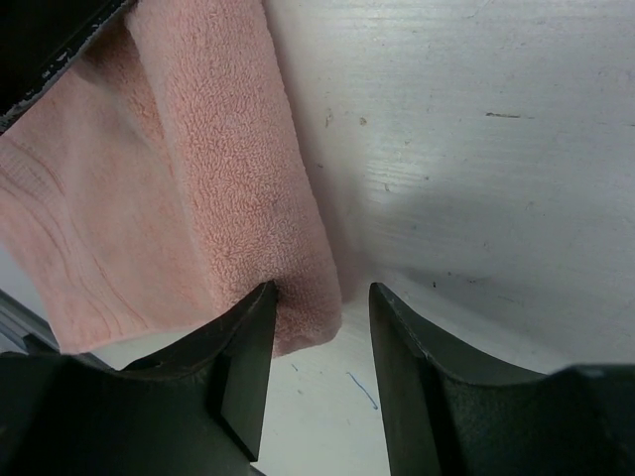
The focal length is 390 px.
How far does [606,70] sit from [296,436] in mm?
251

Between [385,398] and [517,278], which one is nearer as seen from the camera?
[385,398]

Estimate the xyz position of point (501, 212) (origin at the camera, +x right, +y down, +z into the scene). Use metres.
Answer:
(0.060, -0.011, 0.132)

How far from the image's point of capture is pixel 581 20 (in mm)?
102

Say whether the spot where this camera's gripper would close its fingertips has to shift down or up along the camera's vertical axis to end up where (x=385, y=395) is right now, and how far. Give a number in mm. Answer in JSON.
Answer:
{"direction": "down", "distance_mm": 26}

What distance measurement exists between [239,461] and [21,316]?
0.582 m

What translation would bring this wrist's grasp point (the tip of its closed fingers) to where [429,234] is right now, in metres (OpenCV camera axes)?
(0.041, -0.022, 0.000)

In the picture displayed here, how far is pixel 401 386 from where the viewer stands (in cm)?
9.0

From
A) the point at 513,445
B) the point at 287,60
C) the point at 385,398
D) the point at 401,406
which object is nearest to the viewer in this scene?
the point at 513,445

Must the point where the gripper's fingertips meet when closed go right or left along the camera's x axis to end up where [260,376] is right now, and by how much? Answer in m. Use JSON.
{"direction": "left", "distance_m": 0.018}

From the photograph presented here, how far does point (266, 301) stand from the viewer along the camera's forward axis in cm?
12.7

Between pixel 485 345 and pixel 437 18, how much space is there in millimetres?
119

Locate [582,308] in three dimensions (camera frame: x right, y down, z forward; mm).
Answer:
(86, 22, 129)

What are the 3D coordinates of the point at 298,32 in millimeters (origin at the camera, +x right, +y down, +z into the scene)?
(-10, -81, 147)

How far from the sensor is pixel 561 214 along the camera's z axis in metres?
0.122

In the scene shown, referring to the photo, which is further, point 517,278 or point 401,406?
point 517,278

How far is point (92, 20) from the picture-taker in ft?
0.431

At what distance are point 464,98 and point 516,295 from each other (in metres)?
0.071

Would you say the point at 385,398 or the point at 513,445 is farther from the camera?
the point at 385,398

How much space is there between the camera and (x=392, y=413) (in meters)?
0.101

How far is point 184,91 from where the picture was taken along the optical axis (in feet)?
0.421

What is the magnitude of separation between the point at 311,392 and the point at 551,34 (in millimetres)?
203

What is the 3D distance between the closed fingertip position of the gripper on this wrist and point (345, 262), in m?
0.031

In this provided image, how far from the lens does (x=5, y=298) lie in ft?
1.760

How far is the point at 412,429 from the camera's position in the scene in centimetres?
7.8

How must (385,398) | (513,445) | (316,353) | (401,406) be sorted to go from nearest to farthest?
(513,445)
(401,406)
(385,398)
(316,353)

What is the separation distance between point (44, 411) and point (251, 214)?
10.7cm
